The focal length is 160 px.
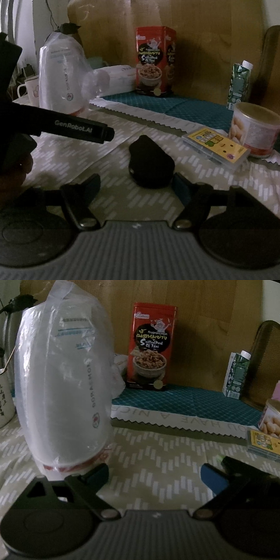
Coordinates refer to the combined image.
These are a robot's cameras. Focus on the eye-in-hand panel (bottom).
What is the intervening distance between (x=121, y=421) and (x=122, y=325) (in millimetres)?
297

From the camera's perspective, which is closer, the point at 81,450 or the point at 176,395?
the point at 81,450

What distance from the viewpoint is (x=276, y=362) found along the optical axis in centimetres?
32.6

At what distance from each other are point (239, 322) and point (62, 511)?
1.641 ft

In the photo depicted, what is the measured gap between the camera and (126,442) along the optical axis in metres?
0.195

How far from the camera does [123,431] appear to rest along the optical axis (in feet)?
0.696

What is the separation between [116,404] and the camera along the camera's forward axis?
0.892 ft

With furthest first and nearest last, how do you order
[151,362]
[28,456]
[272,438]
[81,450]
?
[151,362]
[272,438]
[28,456]
[81,450]

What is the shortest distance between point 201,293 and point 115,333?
0.257 metres

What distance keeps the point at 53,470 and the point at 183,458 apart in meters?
0.137

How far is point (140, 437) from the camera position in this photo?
0.202m

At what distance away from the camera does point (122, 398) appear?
0.294 metres

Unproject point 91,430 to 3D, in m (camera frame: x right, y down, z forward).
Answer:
(-0.041, 0.009, 0.131)

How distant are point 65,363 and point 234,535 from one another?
12.5 centimetres

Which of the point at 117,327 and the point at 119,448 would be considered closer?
the point at 119,448

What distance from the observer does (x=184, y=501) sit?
12.9cm

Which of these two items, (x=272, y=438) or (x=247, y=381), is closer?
(x=272, y=438)

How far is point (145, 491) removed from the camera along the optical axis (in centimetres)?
13.8

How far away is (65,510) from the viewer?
58 mm

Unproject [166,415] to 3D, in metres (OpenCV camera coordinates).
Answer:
(0.041, -0.007, 0.252)

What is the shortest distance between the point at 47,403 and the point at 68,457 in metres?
0.049

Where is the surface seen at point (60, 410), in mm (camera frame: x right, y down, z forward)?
(-57, -7, 103)

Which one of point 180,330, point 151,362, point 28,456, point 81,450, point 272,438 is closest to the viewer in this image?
point 81,450
